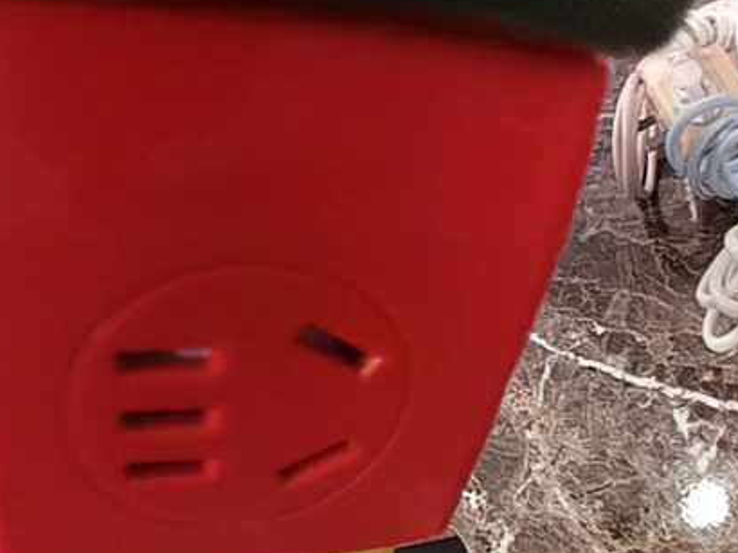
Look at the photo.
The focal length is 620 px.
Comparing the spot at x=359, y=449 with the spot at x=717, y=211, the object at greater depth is the spot at x=717, y=211.
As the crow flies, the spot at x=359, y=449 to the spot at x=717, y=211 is 15.7 inches.
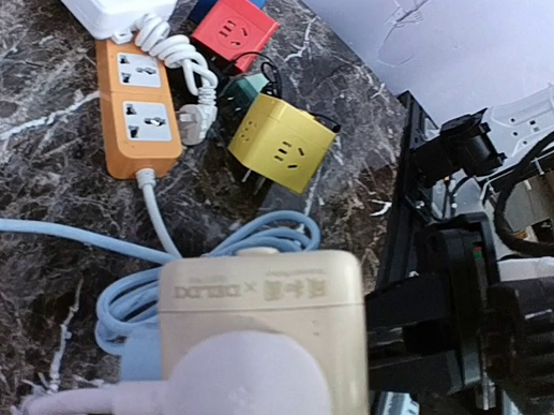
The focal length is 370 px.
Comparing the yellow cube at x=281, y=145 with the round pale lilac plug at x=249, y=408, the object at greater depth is the yellow cube.
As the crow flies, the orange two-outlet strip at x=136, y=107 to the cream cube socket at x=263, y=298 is 8.1 inches.
